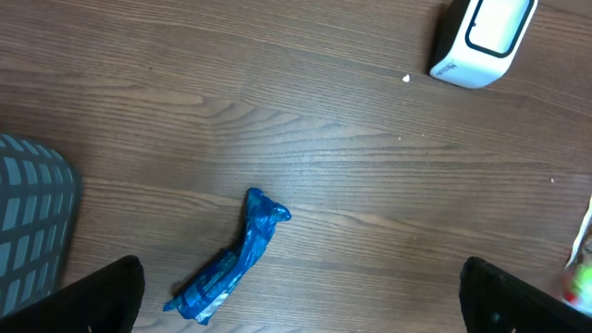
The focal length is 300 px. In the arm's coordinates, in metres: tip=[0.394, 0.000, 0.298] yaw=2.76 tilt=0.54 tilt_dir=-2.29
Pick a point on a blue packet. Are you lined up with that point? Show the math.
Blue packet: pixel (198, 301)
Where the gripper would land: (253, 205)
Gap right in the image ≈ -0.061 m
Gap up in the image ≈ -0.109 m
Image right, in the arm's axes = (cos(yaw), sin(yaw)) = (cos(2.76), sin(2.76)) = (-0.928, 0.372)
Image up, in the arm's axes = (-sin(yaw), cos(yaw)) = (-0.372, -0.928)
Move = gap right × image right + gap up × image up = -0.061 × (-0.928, 0.372) + (-0.109) × (-0.372, -0.928) = (0.097, 0.078) m
Goal = tip + move = (0.394, 0.000) + (0.097, 0.078) = (0.491, 0.078) m
Length of the move = √(0.097² + 0.078²) = 0.124 m
Lined up (within 0.02 m)? 0.124 ≥ 0.02, so no
